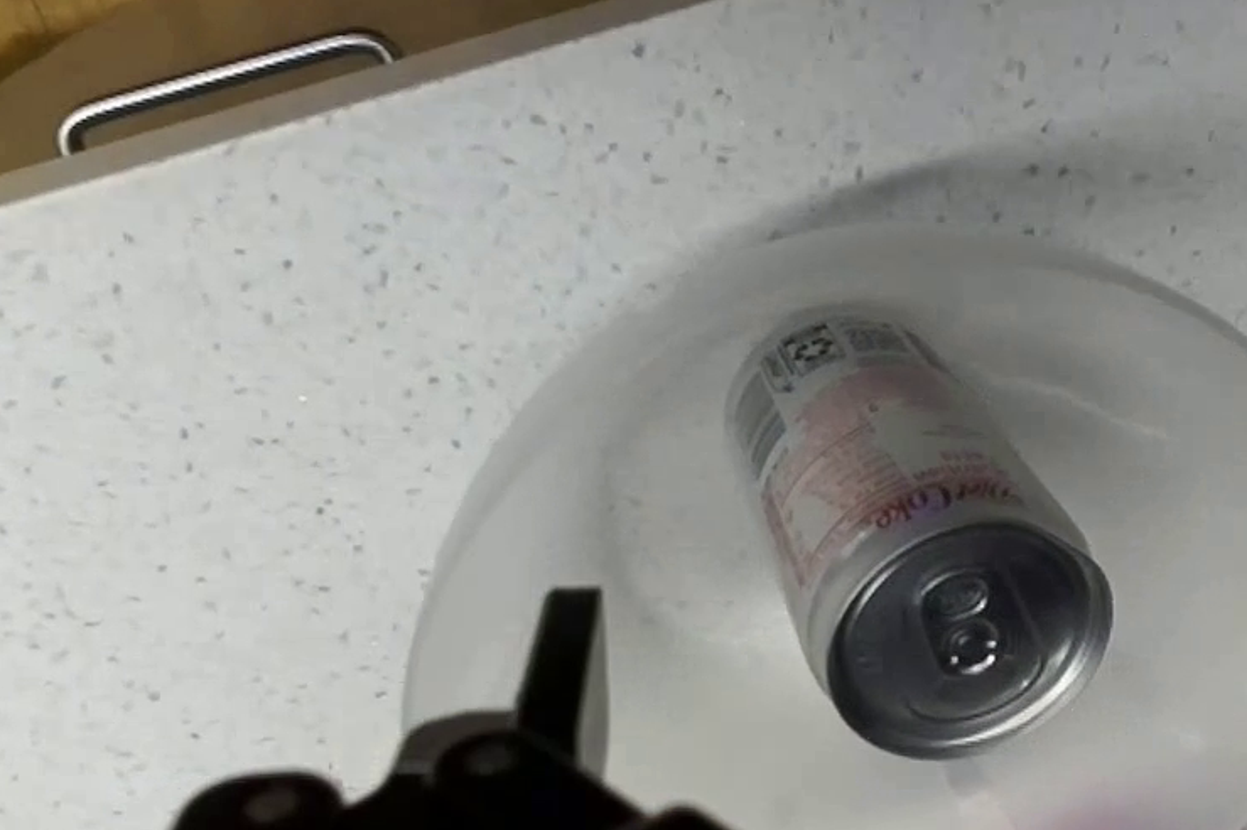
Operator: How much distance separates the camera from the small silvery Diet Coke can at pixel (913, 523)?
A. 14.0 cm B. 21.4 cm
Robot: B
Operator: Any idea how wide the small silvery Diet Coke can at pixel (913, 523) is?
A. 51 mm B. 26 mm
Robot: A
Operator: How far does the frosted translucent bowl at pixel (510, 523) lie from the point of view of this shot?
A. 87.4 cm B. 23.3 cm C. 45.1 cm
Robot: B
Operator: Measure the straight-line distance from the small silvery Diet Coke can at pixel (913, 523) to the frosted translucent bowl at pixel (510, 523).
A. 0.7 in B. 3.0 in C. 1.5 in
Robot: B
